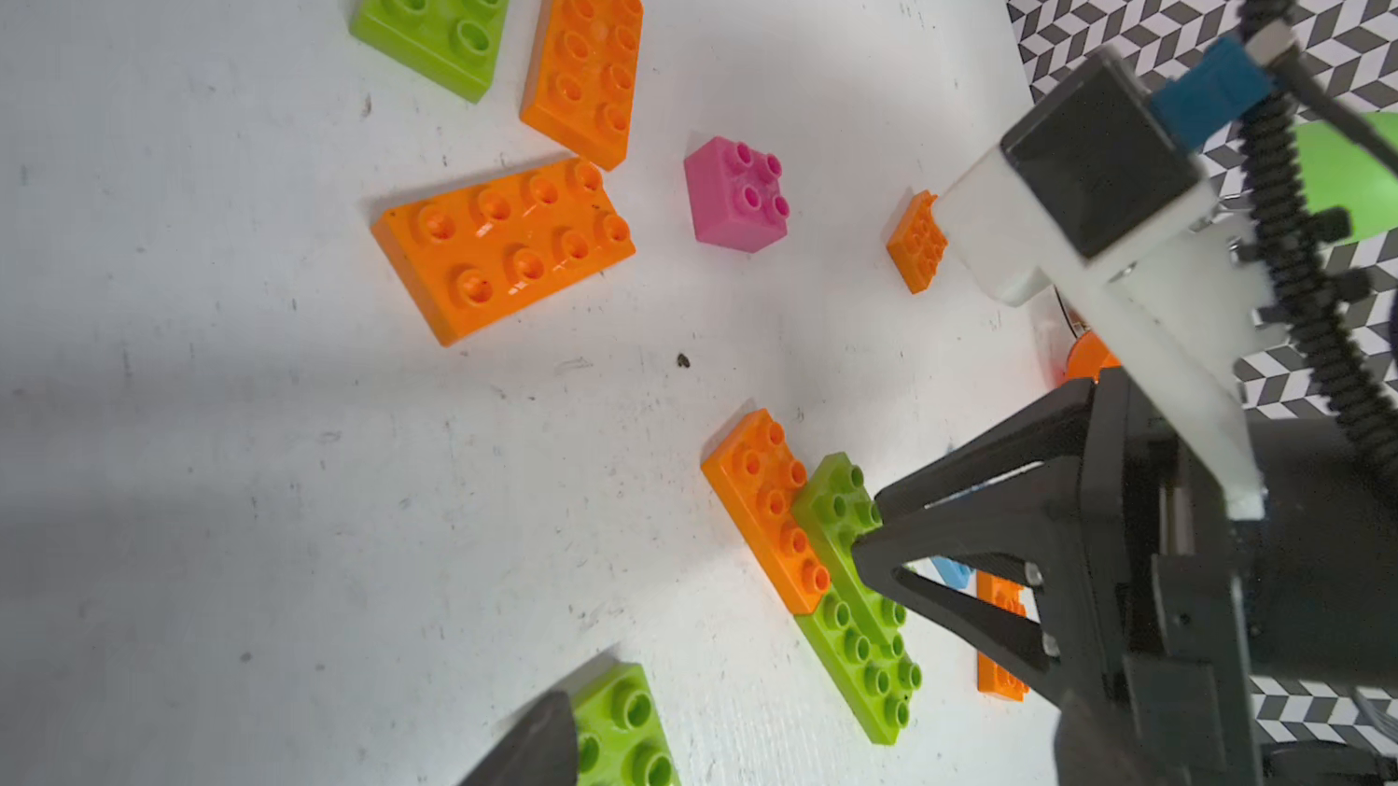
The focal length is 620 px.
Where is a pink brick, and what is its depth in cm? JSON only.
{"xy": [735, 179], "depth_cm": 23.4}
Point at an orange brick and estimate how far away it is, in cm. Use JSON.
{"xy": [493, 245], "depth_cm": 16.4}
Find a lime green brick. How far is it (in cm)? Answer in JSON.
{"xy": [430, 12], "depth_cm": 16.6}
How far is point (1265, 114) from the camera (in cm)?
12.6
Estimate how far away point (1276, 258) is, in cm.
13.1
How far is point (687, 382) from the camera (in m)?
0.22
